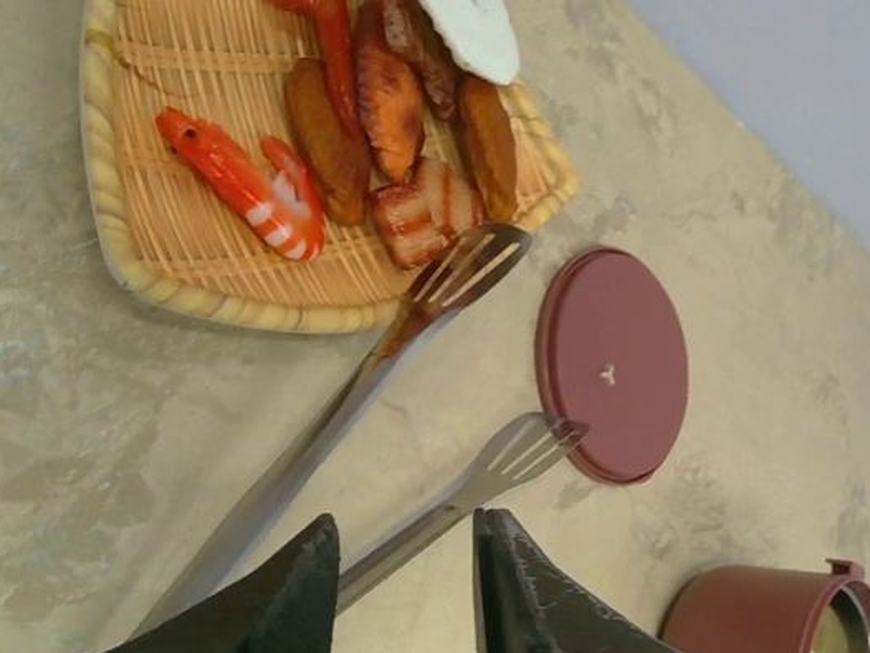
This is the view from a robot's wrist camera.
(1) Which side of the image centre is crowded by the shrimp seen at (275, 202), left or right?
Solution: left
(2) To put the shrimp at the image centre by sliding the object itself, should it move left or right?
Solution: right
